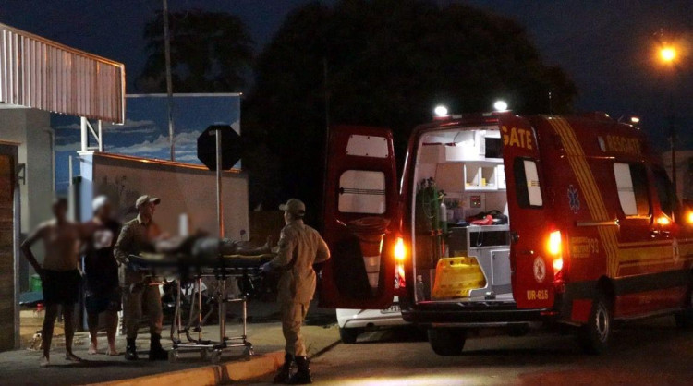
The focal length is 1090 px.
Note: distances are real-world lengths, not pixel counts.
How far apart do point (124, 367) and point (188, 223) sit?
7332mm

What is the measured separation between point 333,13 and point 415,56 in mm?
4498

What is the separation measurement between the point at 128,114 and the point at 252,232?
6062 mm

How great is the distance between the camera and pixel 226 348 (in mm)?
11141

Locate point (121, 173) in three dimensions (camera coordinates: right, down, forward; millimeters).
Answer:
(-3051, -269, 14719)

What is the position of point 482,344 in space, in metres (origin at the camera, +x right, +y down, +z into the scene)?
(1.72, 1.92, 13.73)

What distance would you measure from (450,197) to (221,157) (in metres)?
3.07

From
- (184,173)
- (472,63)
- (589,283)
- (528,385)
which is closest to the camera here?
(528,385)

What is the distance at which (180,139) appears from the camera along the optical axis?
80.0 feet

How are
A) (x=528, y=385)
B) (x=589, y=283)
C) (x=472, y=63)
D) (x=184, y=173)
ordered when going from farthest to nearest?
(x=472, y=63) > (x=184, y=173) > (x=589, y=283) > (x=528, y=385)

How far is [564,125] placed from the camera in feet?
39.5

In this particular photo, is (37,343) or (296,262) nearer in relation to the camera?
(296,262)

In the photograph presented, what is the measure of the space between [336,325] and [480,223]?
3979 mm

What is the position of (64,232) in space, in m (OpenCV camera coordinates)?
(-0.96, 0.13, 3.71)

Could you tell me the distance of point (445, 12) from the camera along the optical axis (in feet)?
115

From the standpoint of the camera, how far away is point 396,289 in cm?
1173

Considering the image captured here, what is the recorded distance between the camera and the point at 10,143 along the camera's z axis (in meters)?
12.6

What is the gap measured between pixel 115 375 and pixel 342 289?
2.91 m

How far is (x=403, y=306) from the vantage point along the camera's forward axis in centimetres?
1180

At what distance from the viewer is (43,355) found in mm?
10953

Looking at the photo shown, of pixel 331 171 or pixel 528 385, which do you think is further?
pixel 331 171

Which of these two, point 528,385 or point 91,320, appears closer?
point 528,385

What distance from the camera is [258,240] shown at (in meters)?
28.1
